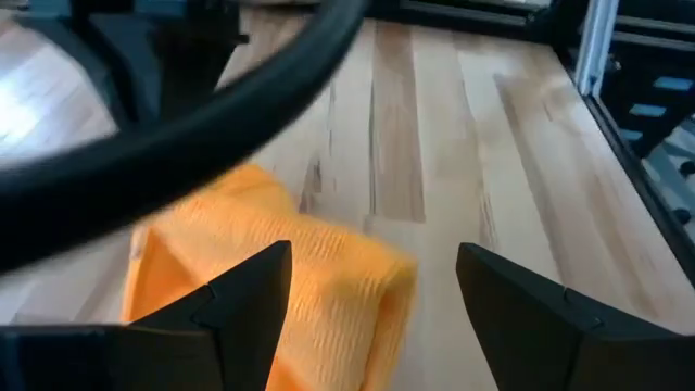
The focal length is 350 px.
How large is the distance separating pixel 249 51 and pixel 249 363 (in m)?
0.358

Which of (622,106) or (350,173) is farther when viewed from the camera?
(622,106)

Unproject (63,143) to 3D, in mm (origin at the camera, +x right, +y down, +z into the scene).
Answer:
(-211, -41, 257)

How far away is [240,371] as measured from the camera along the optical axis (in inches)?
2.54

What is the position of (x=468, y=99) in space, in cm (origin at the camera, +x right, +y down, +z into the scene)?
(12.0, -10.1, 35.4)

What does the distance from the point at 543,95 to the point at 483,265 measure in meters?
0.363

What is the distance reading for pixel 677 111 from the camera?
500 mm

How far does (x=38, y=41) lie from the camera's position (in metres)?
0.333

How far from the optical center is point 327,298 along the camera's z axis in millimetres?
128

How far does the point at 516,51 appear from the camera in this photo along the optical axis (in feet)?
1.427

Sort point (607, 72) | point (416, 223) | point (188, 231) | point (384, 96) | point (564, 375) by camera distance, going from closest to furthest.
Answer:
point (564, 375) → point (188, 231) → point (416, 223) → point (384, 96) → point (607, 72)

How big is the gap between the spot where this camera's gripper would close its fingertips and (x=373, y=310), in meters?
0.026

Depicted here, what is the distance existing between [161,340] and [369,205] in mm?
214

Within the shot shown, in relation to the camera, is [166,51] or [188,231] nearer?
[166,51]

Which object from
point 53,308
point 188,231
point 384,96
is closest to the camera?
point 188,231

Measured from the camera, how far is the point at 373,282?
0.405 ft

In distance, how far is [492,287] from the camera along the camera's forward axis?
0.083 m

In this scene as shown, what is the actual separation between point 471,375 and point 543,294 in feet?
0.455

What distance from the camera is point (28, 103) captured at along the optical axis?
0.915 ft

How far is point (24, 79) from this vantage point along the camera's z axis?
0.297 metres

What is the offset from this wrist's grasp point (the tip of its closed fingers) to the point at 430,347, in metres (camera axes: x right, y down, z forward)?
(0.034, 0.062, 0.083)

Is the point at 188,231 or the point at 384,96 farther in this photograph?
the point at 384,96

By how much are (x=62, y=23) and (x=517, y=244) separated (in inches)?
10.61

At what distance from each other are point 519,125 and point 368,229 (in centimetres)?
20.1

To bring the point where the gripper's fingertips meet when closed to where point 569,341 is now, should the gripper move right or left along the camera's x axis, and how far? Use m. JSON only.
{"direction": "right", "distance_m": 0.028}

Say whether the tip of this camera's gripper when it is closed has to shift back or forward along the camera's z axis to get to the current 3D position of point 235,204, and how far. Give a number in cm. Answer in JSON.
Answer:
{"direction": "forward", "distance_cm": 4.4}

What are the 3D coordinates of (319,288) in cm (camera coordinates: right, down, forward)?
(-1.1, 3.3, 12.9)
